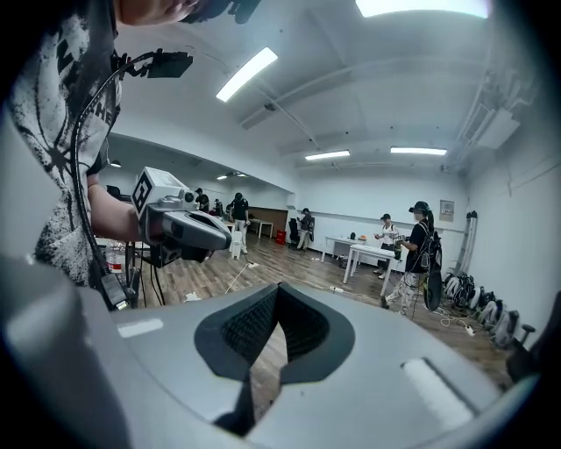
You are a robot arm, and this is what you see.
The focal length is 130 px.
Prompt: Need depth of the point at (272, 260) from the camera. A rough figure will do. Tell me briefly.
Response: That's 3.2 metres.

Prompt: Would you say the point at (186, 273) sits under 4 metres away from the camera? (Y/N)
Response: Y.

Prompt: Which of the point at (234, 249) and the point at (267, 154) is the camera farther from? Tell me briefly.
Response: Farther: the point at (267, 154)

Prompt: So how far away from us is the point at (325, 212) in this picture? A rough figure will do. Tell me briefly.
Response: 4.6 metres or so.

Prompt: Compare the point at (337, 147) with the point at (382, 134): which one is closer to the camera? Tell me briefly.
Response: The point at (382, 134) is in front.

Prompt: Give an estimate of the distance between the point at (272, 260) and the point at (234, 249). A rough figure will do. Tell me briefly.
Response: They're about 1.0 metres apart.

